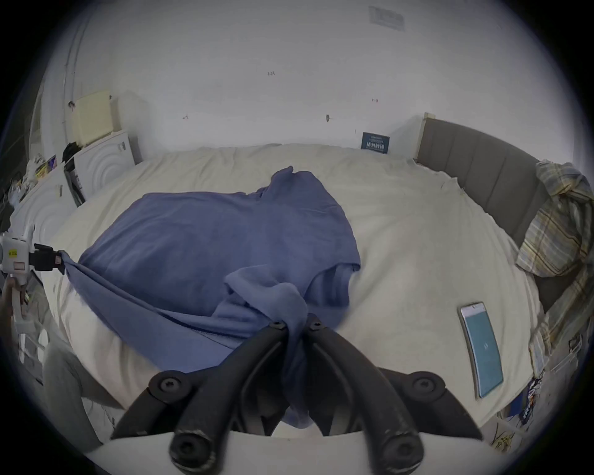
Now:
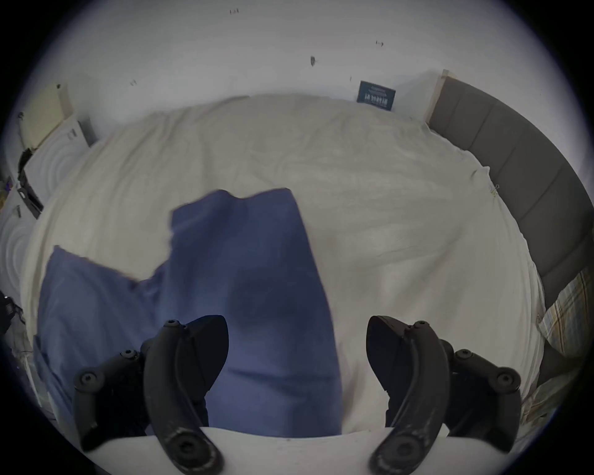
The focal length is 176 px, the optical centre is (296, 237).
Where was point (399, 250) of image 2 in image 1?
[380, 213]
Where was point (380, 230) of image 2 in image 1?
[369, 205]
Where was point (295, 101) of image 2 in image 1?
[317, 149]
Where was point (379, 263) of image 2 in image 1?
[369, 216]
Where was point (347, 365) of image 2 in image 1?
[358, 248]
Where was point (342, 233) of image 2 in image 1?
[349, 206]
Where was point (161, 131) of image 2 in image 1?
[222, 159]
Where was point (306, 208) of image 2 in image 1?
[331, 197]
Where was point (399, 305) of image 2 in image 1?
[381, 230]
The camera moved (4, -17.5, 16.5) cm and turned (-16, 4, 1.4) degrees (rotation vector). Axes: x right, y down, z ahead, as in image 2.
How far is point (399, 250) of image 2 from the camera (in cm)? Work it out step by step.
In image 1: (380, 213)
Lens distortion: too large to triangulate
Estimated depth ≈ 18.1 cm
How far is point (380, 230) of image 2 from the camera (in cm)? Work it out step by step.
In image 1: (369, 205)
Lens distortion: small
With the camera's turn undone = (369, 205) rotated by (16, -4, -1.4) degrees = (360, 150)
Disparity in y = 150 − 230 = -80 px
Pixels from centre = 150 − 237 = -87 px
Depth = (focal length × move down − pixels from centre × move ahead) / disparity = (176 × (-17.5) − (-87) × 16.5) / (-80) = (-3080 − (-1435.5)) / (-80) = -1644.5 / (-80) = 20.6 cm
